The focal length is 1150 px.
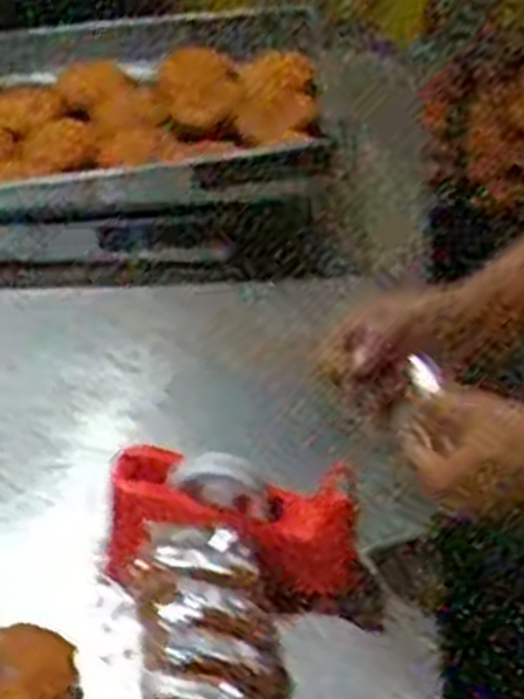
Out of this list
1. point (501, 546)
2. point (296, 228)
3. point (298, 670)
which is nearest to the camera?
point (298, 670)

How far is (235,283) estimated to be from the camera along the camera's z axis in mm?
1205

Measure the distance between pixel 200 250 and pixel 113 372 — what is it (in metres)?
0.178

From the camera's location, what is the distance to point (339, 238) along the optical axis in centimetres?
125.8

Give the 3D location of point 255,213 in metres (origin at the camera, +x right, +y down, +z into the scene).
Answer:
(-0.008, -0.138, 1.228)

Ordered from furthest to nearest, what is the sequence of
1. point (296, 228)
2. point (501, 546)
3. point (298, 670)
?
point (296, 228) → point (501, 546) → point (298, 670)

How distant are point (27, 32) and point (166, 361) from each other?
572 mm

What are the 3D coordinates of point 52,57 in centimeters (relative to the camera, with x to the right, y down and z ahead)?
(-26.6, -36.4, 149.7)

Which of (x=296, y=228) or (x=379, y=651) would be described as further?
(x=296, y=228)

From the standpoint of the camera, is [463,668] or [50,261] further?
[50,261]

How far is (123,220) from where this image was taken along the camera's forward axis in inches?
49.90

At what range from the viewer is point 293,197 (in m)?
1.192

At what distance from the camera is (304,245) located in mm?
1244

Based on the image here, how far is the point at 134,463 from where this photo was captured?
2.979 ft

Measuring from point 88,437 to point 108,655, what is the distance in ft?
0.923

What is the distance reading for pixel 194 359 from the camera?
1.180 m

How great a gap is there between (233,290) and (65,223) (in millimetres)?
227

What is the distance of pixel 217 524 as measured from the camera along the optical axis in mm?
881

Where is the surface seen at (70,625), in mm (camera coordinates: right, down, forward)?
(-152, 219, 893)

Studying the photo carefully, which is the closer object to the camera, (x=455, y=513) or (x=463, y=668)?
(x=463, y=668)

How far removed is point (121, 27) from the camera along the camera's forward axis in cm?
140.2

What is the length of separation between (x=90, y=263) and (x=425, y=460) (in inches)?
20.37

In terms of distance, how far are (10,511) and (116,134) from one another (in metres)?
0.593
